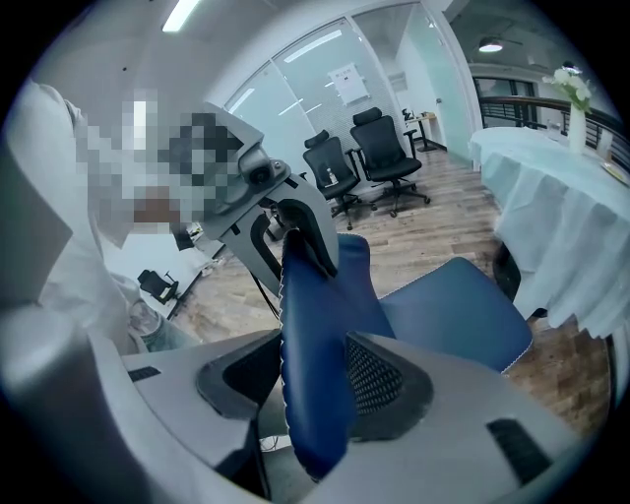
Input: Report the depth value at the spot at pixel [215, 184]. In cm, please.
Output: 9.9
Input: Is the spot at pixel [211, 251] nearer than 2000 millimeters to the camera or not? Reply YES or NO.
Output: NO
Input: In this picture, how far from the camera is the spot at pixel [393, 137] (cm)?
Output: 128.2
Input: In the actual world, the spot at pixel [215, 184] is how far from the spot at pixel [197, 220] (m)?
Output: 0.036
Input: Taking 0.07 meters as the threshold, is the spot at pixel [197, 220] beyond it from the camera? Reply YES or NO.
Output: YES
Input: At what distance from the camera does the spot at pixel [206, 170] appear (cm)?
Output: 9.3
